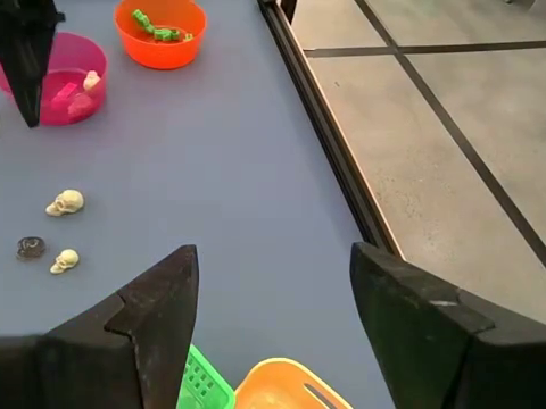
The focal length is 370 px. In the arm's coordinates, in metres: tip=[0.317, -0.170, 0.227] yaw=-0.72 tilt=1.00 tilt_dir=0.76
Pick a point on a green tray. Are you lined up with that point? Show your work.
Green tray: at (206, 391)
Where the gripper would land if lowered vertically: (217, 381)
Offset right in the picture ≈ -0.006 m
Offset up in the picture ≈ -0.001 m
Picture right, in the arm's axes = (cos(yaw), sin(yaw)) = (cos(-0.72), sin(-0.72)) = (0.752, -0.659)
Picture up, in the arm's axes = (-sin(yaw), cos(yaw)) = (0.659, 0.752)
Move = offset right × picture right + offset up × picture up = -0.006 × (0.752, -0.659) + (-0.001) × (0.659, 0.752) = (-0.005, 0.003) m
Goal = tip + move = (0.317, -0.170) + (-0.005, 0.003) = (0.312, -0.167) m
Distance to move = √((-0.005)² + 0.003²) = 0.006 m
Lined up (within 0.02 m)? 0.006 < 0.02, so yes
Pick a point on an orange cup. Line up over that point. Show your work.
Orange cup: at (163, 60)
Where the gripper would land if lowered vertically: (217, 381)
Offset right in the picture ≈ -0.081 m
Offset up in the picture ≈ 0.373 m
Picture right, in the arm's axes = (cos(yaw), sin(yaw)) = (cos(-0.72), sin(-0.72)) = (0.752, -0.659)
Picture up, in the arm's axes = (-sin(yaw), cos(yaw)) = (0.659, 0.752)
Move = offset right × picture right + offset up × picture up = -0.081 × (0.752, -0.659) + 0.373 × (0.659, 0.752) = (0.185, 0.334) m
Goal = tip + move = (0.317, -0.170) + (0.185, 0.334) = (0.502, 0.164) m
Distance to move = √(0.185² + 0.334²) = 0.382 m
Lined up to begin with (within 0.02 m)? 0.382 ≥ 0.02, so no
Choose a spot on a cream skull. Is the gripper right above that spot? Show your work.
Cream skull: at (66, 203)
Where the gripper would land if lowered vertically: (217, 381)
Offset right in the picture ≈ -0.144 m
Offset up in the picture ≈ 0.154 m
Picture right, in the arm's axes = (cos(yaw), sin(yaw)) = (cos(-0.72), sin(-0.72)) = (0.752, -0.659)
Picture up, in the arm's axes = (-sin(yaw), cos(yaw)) = (0.659, 0.752)
Move = offset right × picture right + offset up × picture up = -0.144 × (0.752, -0.659) + 0.154 × (0.659, 0.752) = (-0.007, 0.211) m
Goal = tip + move = (0.317, -0.170) + (-0.007, 0.211) = (0.310, 0.041) m
Distance to move = √((-0.007)² + 0.211²) = 0.211 m
Lined up (within 0.02 m)? 0.211 ≥ 0.02, so no
